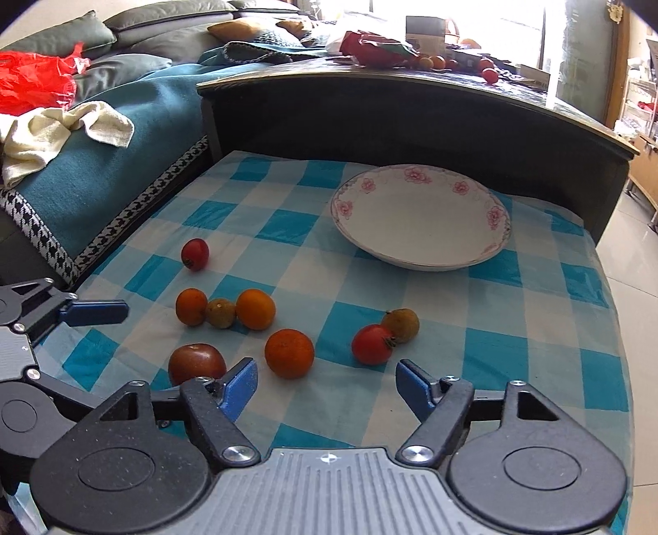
The real-world distance between the spot at <365, 389> and the spot at <393, 339> is approximately 3.8 centimeters.
The actual distance between the spot at <475, 61> and the spot at <455, 341> is close to 65.3 centimeters.
The distance from the camera to the spot at <393, 339> is 19.7 centimeters.
The spot at <105, 88> lies at roughly 53.2 centimeters from the camera.
Going straight from the spot at <105, 88> to the spot at <485, 88> covers 91.0 centimeters.
The camera is separated from the spot at <475, 61> by 47.7 centimeters.
The distance between the lens and the spot at <290, 289> is 26.0 centimeters.
From the look of it, the spot at <365, 389> is 19.3 centimeters from the camera.
